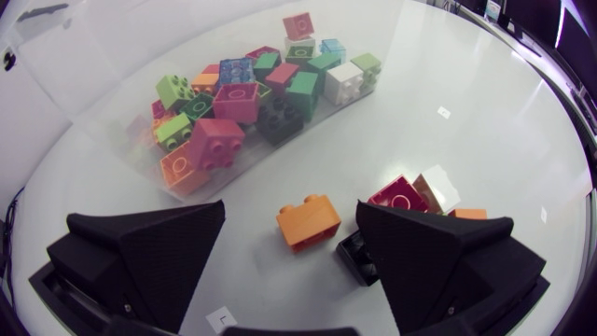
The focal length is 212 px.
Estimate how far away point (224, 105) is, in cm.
10.8
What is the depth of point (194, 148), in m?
0.114
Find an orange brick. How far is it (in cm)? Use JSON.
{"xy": [308, 222], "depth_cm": 10.9}
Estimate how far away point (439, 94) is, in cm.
20.8
